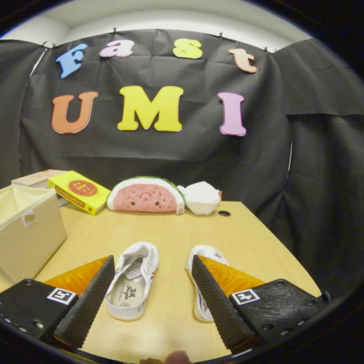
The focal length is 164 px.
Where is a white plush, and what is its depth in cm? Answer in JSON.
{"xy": [202, 198], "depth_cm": 59.4}
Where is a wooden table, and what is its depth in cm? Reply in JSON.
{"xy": [164, 227], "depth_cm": 52.0}
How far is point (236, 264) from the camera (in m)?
0.318
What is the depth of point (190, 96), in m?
0.768
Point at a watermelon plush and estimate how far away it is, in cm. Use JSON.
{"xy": [145, 195], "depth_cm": 59.7}
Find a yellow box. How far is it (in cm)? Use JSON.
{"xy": [79, 192], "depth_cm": 60.5}
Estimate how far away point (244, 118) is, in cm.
77.1
